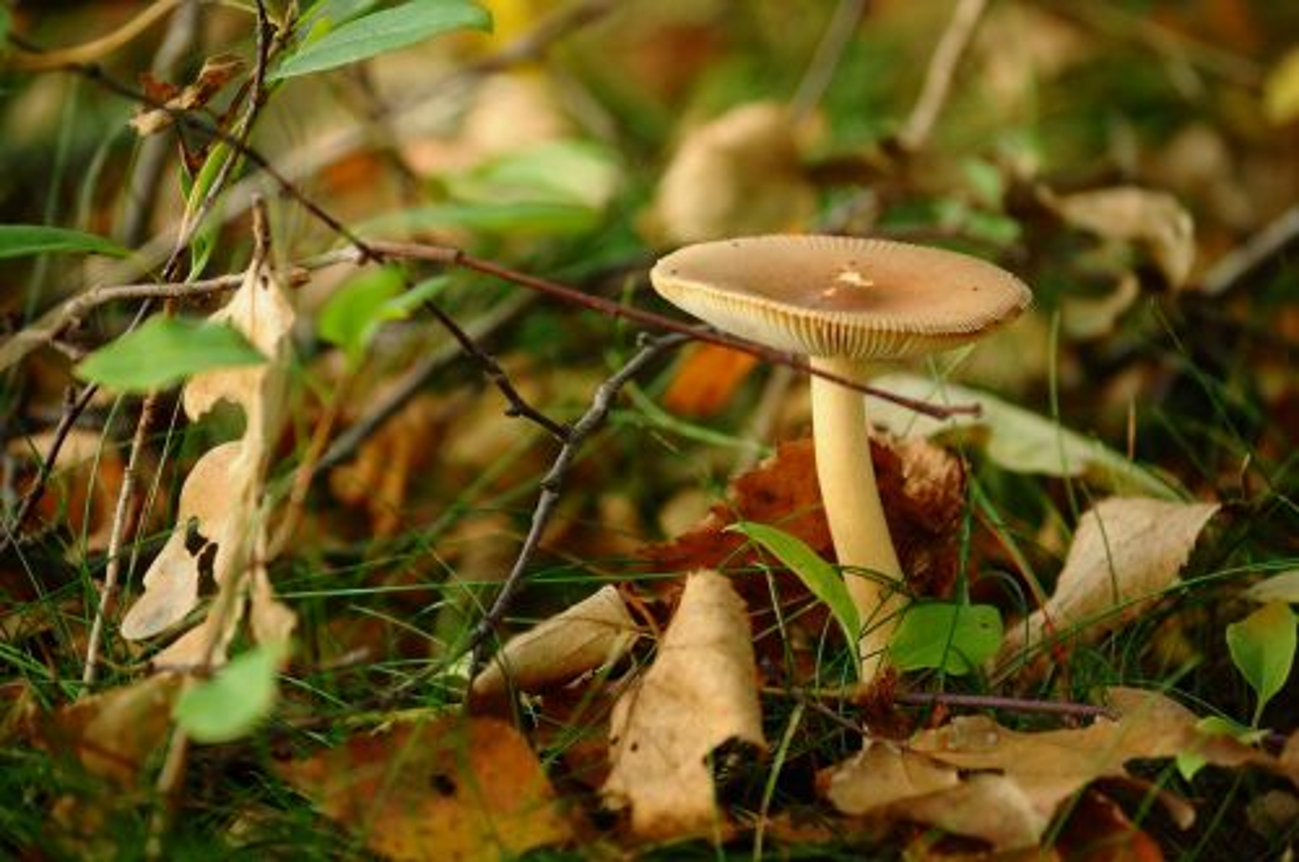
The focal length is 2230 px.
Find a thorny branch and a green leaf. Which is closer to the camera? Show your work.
Thorny branch: at (557, 484), depth ≈ 43.4 cm
Green leaf: at (1014, 437), depth ≈ 54.8 cm
Compare the depths: 43.4 < 54.8
Answer: thorny branch
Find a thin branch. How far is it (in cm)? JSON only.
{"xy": [643, 318], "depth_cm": 41.0}
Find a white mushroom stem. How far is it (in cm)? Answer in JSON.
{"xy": [856, 510], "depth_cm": 45.8}
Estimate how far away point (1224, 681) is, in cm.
48.0
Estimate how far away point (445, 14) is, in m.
0.41
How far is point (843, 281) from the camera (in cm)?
44.3
